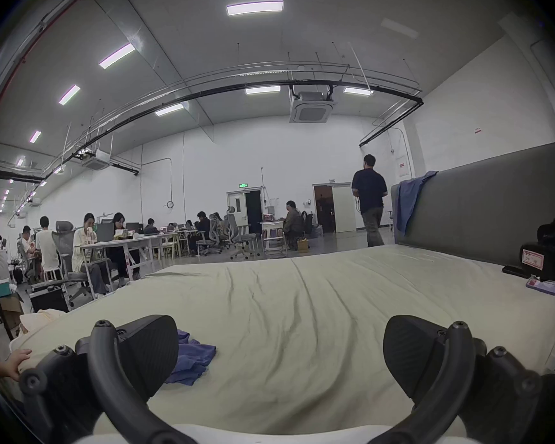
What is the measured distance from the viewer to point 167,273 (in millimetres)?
1069

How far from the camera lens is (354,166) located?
23.679 ft

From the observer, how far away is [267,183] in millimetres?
7229

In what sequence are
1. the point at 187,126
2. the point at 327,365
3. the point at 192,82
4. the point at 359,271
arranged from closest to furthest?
1. the point at 327,365
2. the point at 359,271
3. the point at 192,82
4. the point at 187,126

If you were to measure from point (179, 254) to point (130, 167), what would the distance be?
20.166 feet

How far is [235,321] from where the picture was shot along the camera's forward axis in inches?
19.85

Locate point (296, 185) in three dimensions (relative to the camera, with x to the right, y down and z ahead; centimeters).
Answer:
(76.5, -148.1, 723.9)

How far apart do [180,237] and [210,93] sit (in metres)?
4.023

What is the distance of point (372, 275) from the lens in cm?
75.4

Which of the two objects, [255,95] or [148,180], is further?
[148,180]

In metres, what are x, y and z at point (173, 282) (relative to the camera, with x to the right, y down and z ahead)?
(-0.596, 0.345, 0.903)

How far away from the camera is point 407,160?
6226 millimetres

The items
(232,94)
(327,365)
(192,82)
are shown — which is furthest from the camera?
(232,94)

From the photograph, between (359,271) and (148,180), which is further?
(148,180)

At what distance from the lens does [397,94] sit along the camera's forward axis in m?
3.210

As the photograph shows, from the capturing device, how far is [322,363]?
0.295 meters

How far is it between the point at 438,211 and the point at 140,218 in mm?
9762

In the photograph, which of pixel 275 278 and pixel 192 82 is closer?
pixel 275 278

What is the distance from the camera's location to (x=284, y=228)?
4.297 metres

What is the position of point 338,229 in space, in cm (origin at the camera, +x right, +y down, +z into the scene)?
(251.9, 30.5, 730.9)

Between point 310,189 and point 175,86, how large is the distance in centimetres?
615.1

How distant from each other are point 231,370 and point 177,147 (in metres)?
8.986

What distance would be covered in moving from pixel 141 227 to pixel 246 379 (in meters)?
9.148
